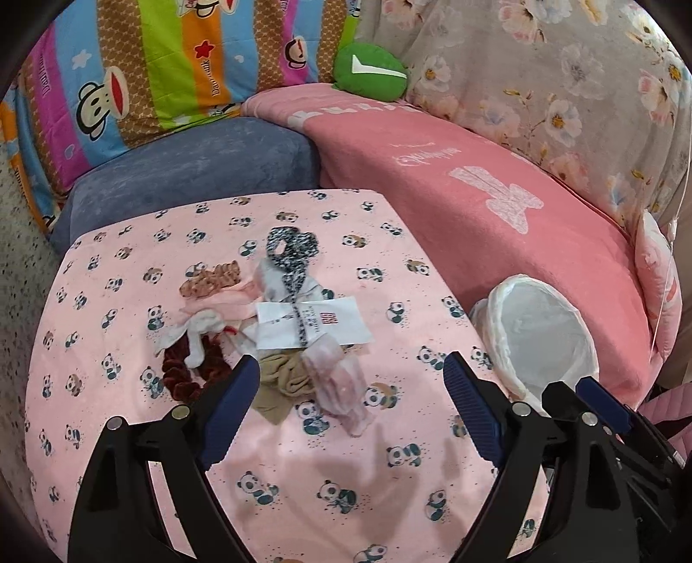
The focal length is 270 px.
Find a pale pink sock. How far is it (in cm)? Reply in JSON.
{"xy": [337, 386], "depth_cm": 20.4}
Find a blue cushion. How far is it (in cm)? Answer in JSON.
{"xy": [186, 173], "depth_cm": 48.3}
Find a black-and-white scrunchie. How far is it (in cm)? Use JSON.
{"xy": [292, 247], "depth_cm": 25.7}
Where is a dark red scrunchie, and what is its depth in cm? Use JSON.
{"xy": [182, 373], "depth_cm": 20.0}
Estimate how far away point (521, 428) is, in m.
0.061
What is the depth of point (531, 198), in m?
0.549
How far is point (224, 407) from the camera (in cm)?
7.8
